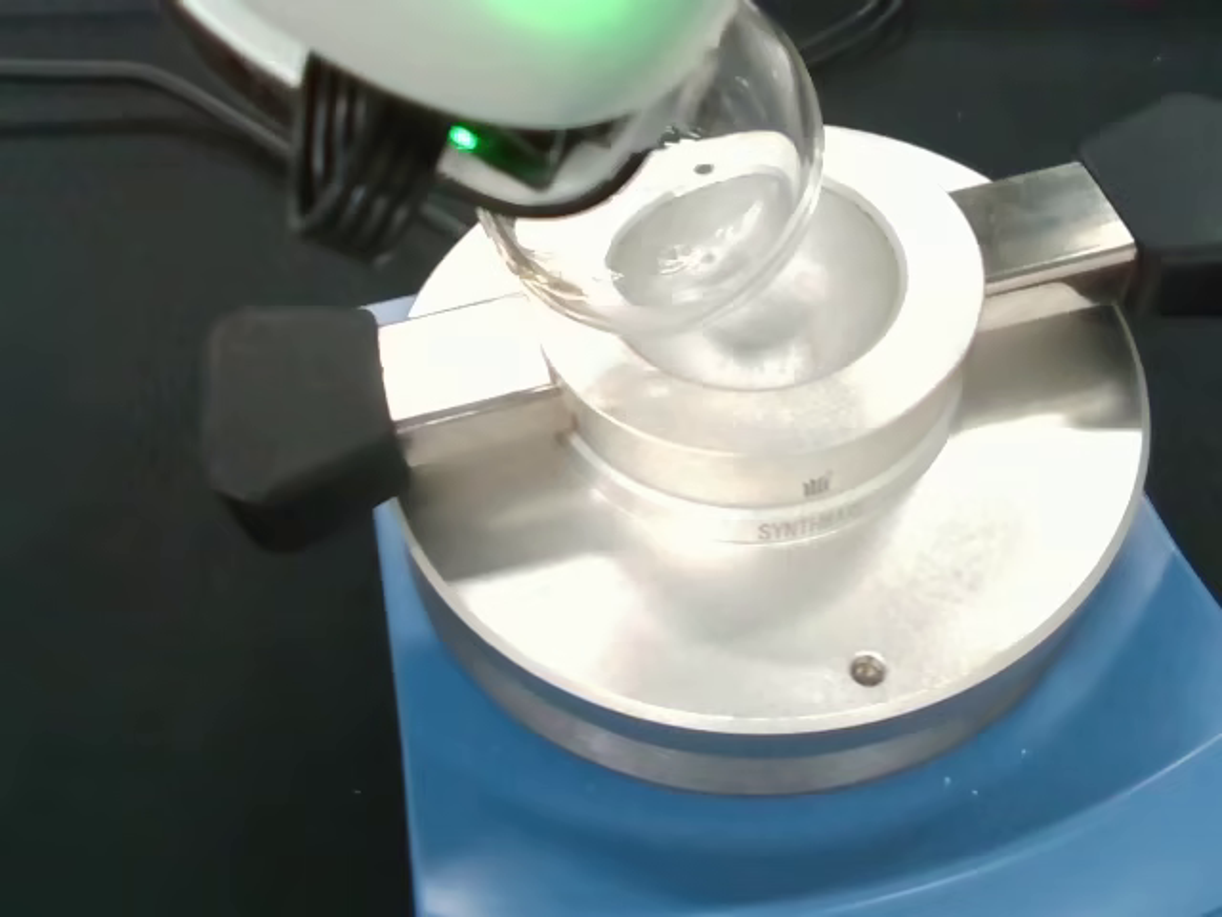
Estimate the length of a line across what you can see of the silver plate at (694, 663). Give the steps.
True span ≈ 12.3 cm
Opposite edges: (473, 674), (1143, 476)
Apparent span = √((1143 - 473)² + (674 - 476)²) = 699 px
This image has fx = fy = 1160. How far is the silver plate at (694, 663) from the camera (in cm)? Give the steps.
Depth = focal length × true span / apparent span = 1160 × 12.3 / 699 = 20.4 cm
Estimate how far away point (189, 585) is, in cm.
29.2
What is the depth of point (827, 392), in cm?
18.7
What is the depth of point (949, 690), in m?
0.185
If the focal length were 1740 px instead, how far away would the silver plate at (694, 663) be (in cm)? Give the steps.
Depth = focal length × true span / apparent span = 1740 × 12.3 / 699 = 30.6 cm
